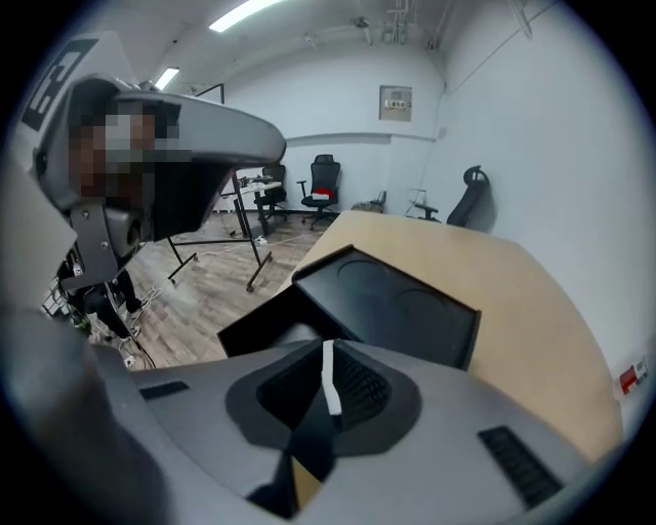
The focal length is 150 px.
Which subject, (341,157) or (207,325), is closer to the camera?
(207,325)

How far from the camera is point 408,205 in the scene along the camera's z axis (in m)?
2.404

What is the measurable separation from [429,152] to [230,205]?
4598mm

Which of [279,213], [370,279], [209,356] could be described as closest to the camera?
[370,279]

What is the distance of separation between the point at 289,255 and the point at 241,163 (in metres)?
1.909

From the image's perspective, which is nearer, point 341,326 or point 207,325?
point 341,326

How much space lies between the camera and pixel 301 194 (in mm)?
2975

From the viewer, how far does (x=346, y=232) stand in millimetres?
554

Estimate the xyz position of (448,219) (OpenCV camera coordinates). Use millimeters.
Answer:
(1132, -413, 1229)

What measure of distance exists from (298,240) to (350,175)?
1464 millimetres

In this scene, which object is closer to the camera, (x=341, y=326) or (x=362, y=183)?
(x=341, y=326)

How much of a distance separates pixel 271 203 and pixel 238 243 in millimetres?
1025

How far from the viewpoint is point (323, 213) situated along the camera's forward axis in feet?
9.271

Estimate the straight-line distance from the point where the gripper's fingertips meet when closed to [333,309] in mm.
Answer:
93

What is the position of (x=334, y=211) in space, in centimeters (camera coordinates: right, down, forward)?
(9.9, -102.2, 296.3)

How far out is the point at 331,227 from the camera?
23.57 inches

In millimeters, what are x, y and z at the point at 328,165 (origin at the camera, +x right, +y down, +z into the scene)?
(-20, -1664, 2367)

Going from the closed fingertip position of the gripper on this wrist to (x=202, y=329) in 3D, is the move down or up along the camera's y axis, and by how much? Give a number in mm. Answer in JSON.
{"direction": "down", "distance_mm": 524}

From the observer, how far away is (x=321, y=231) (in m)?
2.528

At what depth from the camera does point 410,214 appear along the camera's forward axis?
2.463 meters

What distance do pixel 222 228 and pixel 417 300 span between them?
3612 mm

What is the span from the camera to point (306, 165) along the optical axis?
259.4 cm

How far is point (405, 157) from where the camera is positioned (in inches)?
78.81

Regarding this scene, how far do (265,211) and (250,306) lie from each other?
256.4cm

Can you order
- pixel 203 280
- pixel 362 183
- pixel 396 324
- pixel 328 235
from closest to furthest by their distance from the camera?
pixel 396 324 < pixel 328 235 < pixel 203 280 < pixel 362 183

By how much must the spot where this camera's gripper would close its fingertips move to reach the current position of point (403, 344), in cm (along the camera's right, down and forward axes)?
(9.0, 3.8, 4.7)

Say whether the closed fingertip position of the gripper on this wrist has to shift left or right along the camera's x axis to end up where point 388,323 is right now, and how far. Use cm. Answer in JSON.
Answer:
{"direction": "right", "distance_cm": 8.0}
